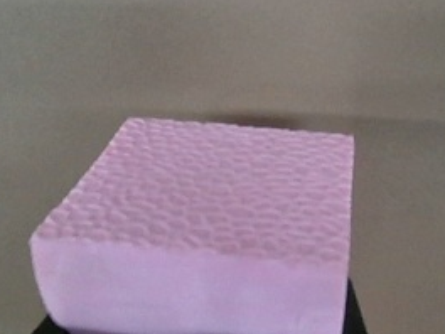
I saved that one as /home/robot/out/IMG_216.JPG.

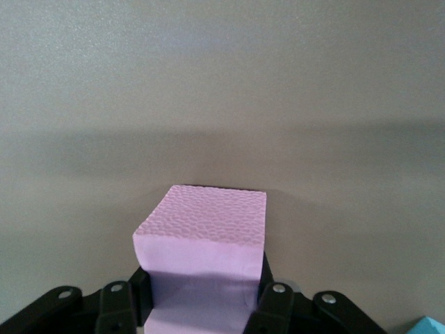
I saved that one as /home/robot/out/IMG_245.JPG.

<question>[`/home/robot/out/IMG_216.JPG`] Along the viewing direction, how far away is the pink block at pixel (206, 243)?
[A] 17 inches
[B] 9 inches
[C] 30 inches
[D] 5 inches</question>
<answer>[D] 5 inches</answer>
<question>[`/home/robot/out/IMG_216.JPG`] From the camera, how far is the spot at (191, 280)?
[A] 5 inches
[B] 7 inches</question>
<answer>[A] 5 inches</answer>
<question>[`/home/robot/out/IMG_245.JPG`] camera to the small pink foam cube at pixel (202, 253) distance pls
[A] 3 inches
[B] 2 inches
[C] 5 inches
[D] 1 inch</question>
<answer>[C] 5 inches</answer>
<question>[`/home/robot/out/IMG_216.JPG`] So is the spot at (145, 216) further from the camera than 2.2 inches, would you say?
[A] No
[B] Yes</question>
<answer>[B] Yes</answer>
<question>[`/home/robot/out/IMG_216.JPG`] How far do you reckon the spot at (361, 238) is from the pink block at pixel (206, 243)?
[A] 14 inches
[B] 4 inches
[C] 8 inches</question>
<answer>[B] 4 inches</answer>
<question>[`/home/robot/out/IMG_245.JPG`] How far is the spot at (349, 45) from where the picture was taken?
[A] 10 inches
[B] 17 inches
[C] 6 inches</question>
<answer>[C] 6 inches</answer>
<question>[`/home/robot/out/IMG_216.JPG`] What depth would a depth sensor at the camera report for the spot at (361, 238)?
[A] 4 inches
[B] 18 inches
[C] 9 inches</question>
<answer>[C] 9 inches</answer>
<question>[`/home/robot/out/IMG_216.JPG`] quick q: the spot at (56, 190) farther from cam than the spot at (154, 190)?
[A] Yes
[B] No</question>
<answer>[A] Yes</answer>
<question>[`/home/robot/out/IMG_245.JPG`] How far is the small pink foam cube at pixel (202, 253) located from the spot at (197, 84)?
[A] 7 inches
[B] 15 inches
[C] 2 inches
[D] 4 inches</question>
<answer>[D] 4 inches</answer>
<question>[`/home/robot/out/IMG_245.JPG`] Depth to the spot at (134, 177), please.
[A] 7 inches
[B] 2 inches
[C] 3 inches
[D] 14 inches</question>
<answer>[A] 7 inches</answer>
